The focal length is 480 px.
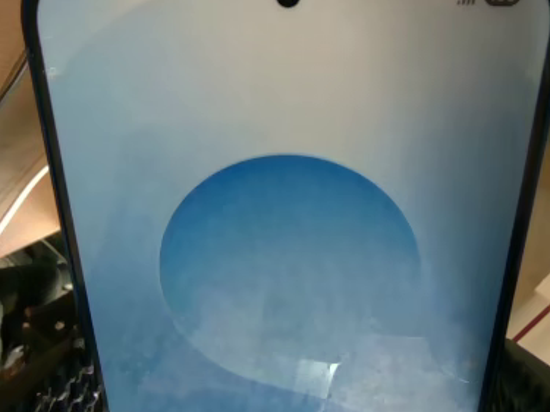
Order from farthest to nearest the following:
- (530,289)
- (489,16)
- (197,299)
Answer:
(530,289) > (197,299) > (489,16)

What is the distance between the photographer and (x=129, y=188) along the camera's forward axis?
0.078 meters

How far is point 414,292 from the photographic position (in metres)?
0.081

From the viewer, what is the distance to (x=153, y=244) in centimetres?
8.1

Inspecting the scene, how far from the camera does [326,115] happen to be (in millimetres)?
72

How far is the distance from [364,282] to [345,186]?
0.018 meters

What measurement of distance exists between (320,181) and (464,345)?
0.131 ft

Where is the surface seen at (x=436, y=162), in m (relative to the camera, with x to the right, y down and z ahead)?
(0.025, -0.007, 0.073)

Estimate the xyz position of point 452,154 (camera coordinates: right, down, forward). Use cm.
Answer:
(2.7, -0.8, 7.2)

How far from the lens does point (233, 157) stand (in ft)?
0.246

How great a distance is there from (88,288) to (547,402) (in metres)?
0.076

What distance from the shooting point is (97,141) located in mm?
75

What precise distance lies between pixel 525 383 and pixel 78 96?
0.083 metres

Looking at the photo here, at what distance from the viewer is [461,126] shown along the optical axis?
0.070 metres

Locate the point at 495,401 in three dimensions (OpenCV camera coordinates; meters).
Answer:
(0.041, 0.036, 0.086)

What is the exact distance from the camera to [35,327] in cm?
40.2

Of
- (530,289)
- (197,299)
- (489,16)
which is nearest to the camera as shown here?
(489,16)

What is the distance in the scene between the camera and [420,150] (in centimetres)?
7.2

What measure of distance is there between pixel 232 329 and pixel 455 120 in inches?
2.04

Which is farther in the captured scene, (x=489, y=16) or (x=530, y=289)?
(x=530, y=289)

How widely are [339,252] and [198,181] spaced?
26mm
